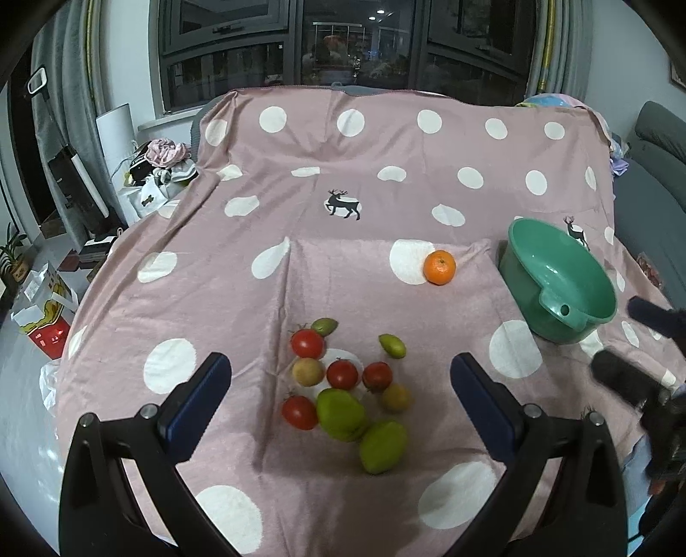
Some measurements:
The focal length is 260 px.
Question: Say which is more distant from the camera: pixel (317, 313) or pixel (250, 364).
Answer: pixel (317, 313)

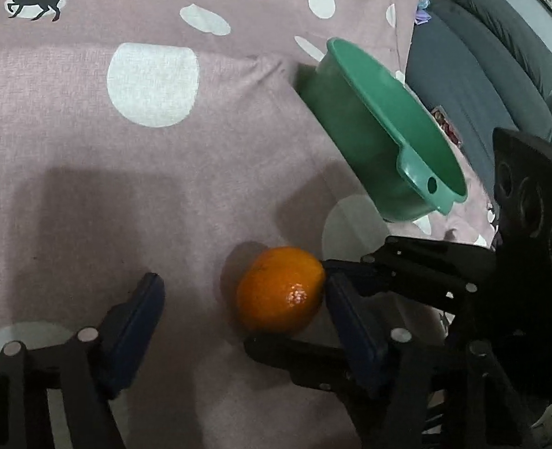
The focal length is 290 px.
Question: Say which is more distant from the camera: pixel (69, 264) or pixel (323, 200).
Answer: pixel (323, 200)

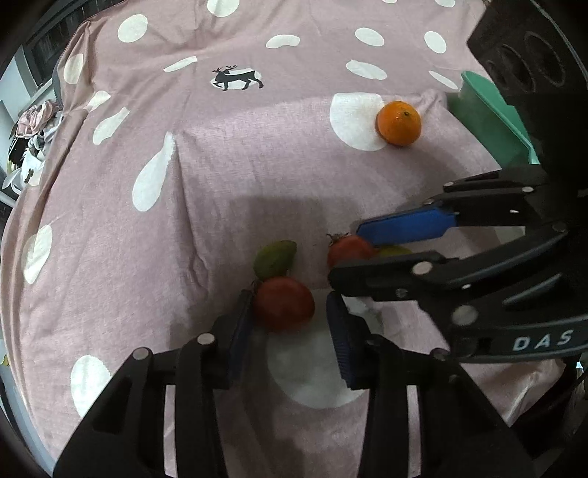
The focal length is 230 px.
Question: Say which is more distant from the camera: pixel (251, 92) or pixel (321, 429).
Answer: pixel (251, 92)

